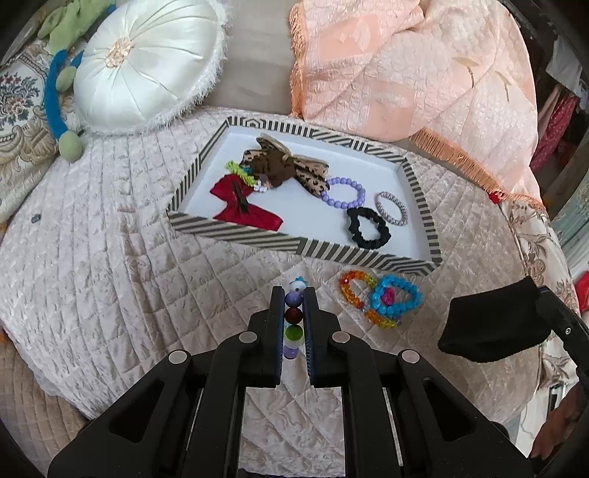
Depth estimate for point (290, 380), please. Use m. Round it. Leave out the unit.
0.17
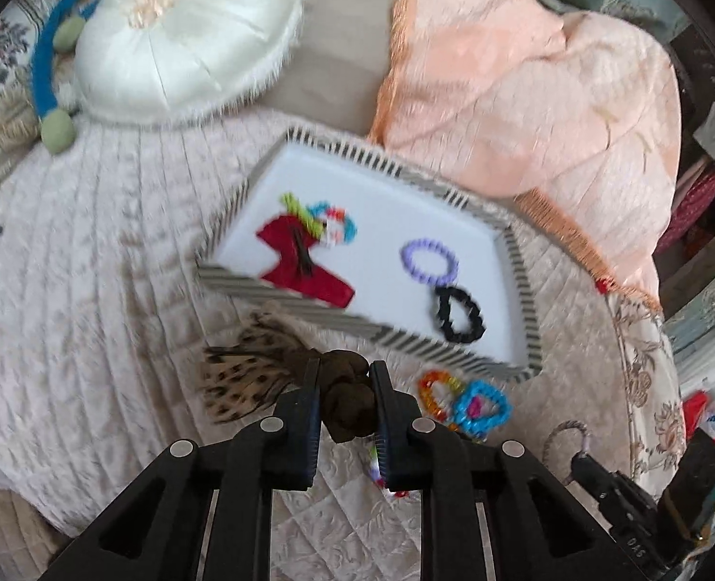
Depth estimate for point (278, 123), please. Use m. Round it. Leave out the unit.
0.40
